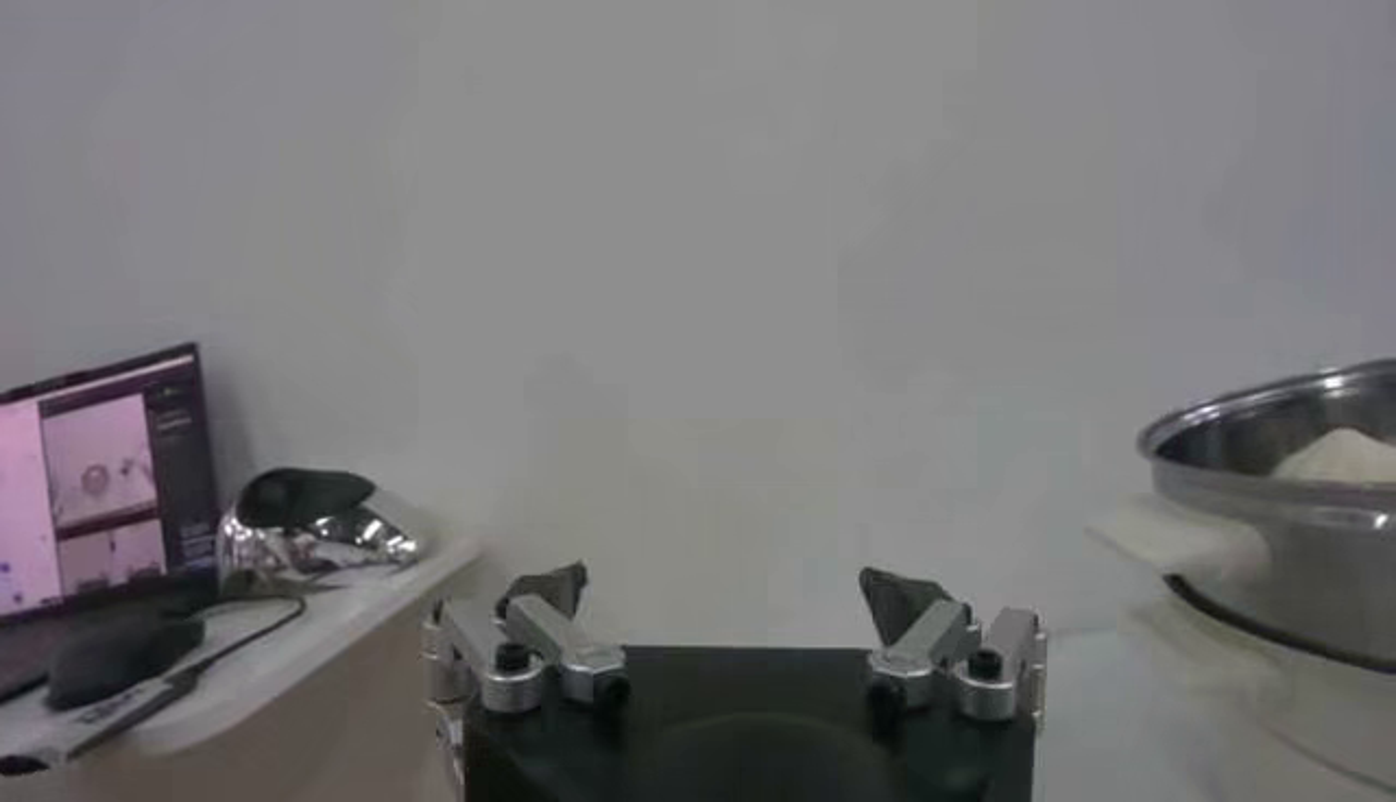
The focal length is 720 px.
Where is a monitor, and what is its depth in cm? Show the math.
Pixel: (110, 493)
Edges: (84, 371), (114, 594)
Size in the image = sqrt((114 - 84)^2 + (594 - 371)^2) = 225 px
Actual size: about 25.6 cm
Depth = focal length * actual size / size in the image = 720 * 25.6 / 225 = 81.9 cm
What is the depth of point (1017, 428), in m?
0.672
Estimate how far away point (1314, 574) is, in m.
0.292
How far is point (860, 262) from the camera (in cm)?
68.4
